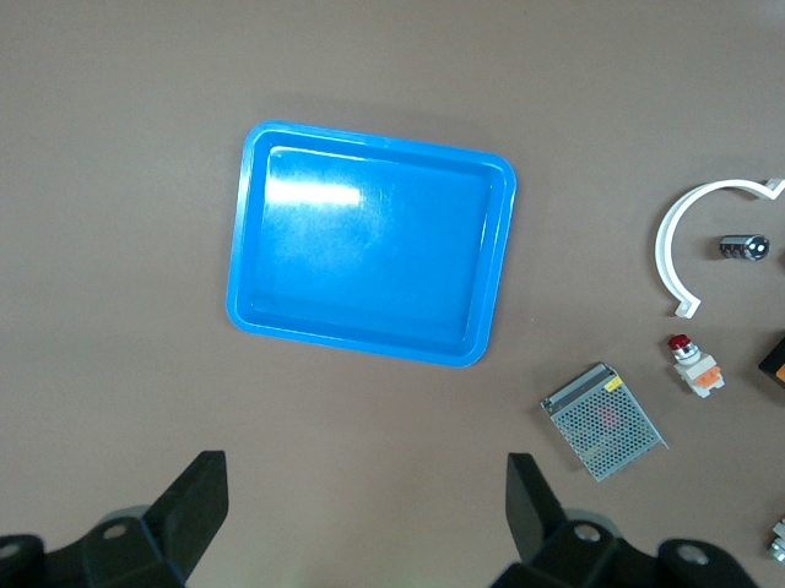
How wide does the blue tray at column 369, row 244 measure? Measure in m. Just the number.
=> 0.333
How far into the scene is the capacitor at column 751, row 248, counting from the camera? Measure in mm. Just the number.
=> 552
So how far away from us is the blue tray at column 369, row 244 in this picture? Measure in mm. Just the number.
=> 614
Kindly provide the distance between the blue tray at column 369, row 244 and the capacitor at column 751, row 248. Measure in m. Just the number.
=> 0.455
